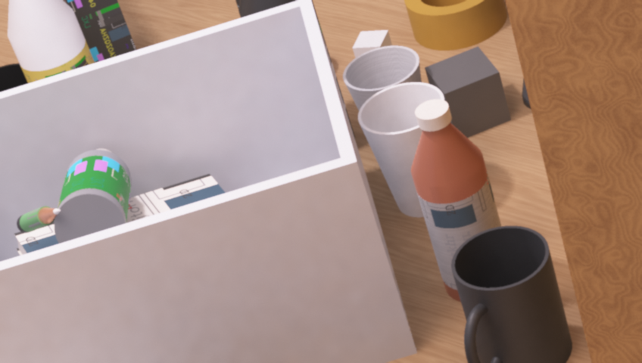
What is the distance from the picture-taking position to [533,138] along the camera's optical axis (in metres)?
1.781

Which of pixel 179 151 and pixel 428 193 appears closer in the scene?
pixel 428 193

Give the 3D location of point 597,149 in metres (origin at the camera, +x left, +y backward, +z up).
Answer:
(-0.190, -1.184, 0.022)

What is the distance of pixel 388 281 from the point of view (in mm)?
1513

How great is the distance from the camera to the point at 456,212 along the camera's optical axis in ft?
5.035

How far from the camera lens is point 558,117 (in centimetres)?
117.7

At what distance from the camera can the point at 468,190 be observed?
152.4 cm

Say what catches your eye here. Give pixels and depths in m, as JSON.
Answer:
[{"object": "block", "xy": [471, 91], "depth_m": 1.784}, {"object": "bottle", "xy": [93, 195], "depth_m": 1.551}]

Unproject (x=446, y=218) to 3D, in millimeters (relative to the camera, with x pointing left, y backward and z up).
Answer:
(-112, -1540, -33)

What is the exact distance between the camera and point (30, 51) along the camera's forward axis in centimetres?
184.7

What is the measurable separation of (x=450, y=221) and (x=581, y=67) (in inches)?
16.37

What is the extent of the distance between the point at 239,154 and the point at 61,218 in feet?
0.859

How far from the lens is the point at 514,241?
1501 mm

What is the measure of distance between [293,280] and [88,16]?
22.75 inches

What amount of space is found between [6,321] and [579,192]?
21.16 inches

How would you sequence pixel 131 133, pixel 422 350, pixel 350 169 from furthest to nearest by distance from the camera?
pixel 131 133, pixel 422 350, pixel 350 169

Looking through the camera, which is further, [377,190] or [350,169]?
[377,190]

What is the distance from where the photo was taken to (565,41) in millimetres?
1136
